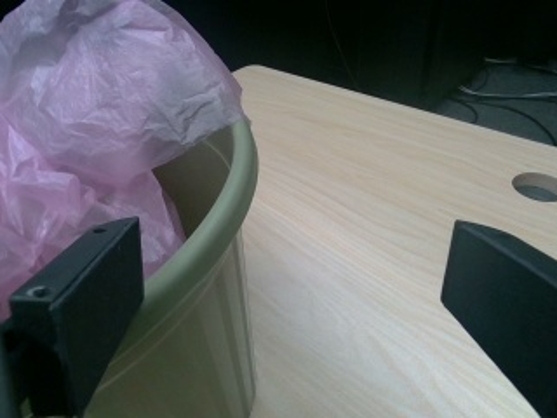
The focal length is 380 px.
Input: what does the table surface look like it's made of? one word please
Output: wood
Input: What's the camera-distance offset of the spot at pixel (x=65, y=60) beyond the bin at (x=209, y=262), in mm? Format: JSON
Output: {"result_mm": 40}
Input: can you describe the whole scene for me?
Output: a pale green bin with a crumpled, see-through pink plastic bag in it stands on a light wood-look tabletop, between two dark gripper fingers. the table has a round hole near its right side. the background is dark, with some cables lying on the floor at the upper right.
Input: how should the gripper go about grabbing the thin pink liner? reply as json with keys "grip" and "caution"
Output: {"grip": "pinch a gathered fold of the liner gently", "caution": "it's thin and crinkly, so pull slowly to avoid tearing it"}
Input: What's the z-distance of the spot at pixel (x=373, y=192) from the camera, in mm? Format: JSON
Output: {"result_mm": 432}
